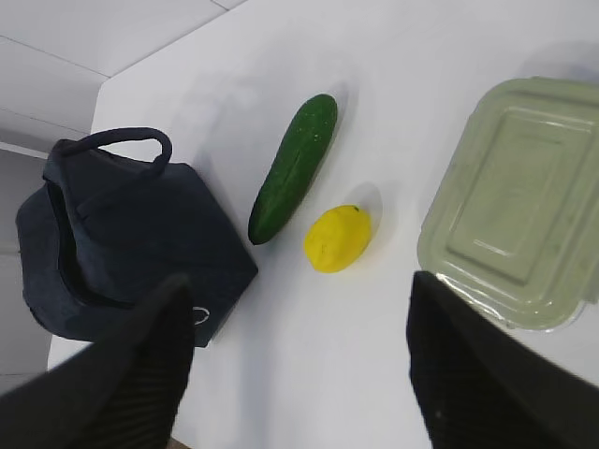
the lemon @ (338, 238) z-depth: 378 millimeters
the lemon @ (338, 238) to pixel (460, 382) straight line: 292 millimeters
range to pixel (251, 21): 625 millimeters
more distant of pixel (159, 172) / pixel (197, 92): pixel (197, 92)
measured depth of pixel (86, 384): 71 millimeters
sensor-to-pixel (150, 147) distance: 767 millimeters
